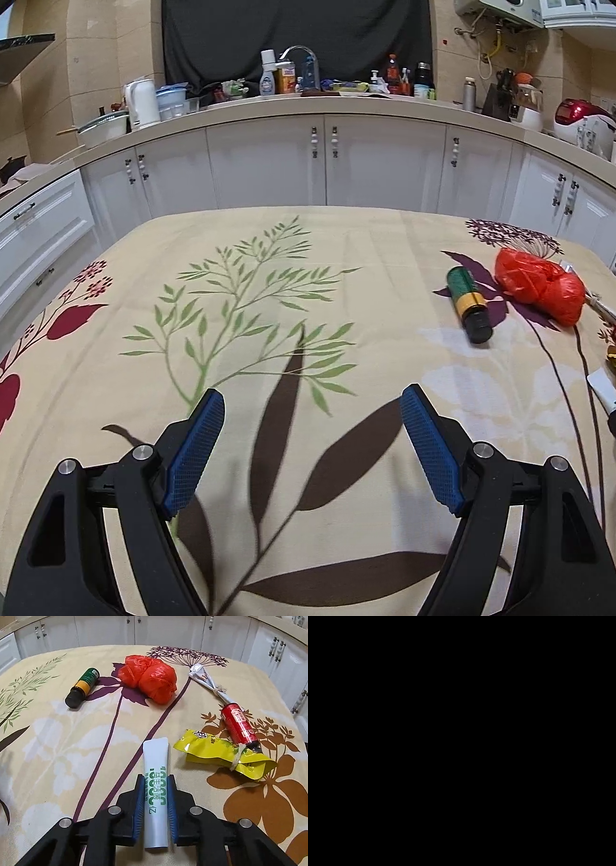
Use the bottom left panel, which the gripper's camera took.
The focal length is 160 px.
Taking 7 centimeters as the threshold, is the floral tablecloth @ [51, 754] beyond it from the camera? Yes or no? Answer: yes
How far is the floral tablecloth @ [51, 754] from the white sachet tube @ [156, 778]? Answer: That's roughly 11.1 centimeters.
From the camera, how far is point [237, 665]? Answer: I'd estimate 28.2 centimeters.
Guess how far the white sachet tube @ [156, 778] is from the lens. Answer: 12.0 centimeters or so.
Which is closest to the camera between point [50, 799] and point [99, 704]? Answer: Point [50, 799] sits closer.
